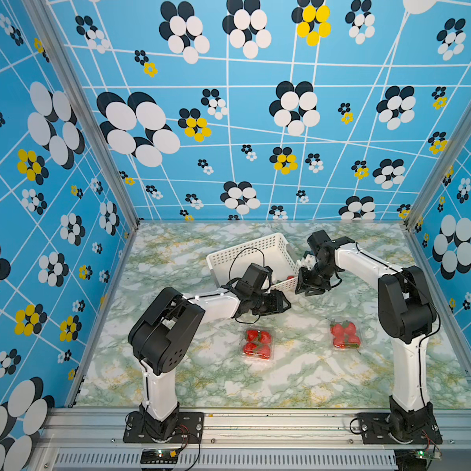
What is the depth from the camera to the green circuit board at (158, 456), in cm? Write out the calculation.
Edge pixels: (139, 456), (177, 456)
True span ≈ 9.7 cm
Span in pixels = 177 − 139 = 38 px
Focal length ≈ 290 px
Distance from the camera = focal length × true span ÷ span in pixels = 290 × 9.7 ÷ 38 = 74.0 cm
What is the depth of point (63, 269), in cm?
82.6
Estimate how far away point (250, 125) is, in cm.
94.9
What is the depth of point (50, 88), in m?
0.77
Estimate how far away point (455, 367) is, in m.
0.85
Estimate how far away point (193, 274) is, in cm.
105.9
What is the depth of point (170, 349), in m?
0.49
